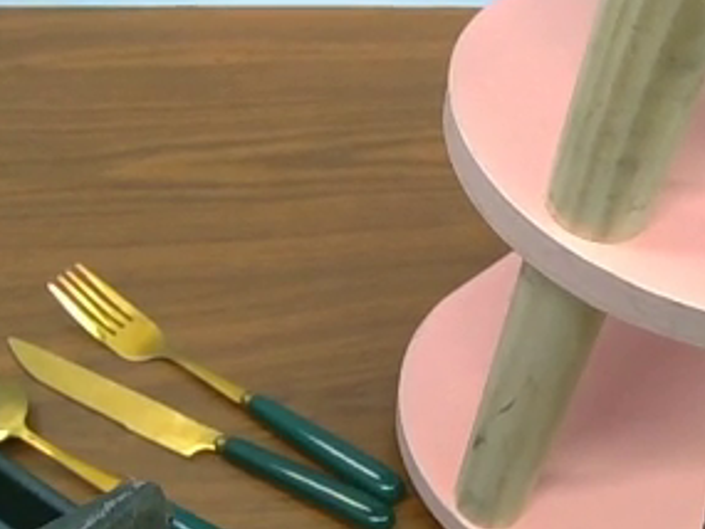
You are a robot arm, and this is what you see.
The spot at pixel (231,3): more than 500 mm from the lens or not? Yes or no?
Yes

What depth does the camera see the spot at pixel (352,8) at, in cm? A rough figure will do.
It's roughly 68 cm from the lens.

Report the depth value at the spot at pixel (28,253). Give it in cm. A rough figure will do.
About 50 cm.

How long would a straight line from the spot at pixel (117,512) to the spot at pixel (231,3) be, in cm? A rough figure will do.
Close to 59 cm.

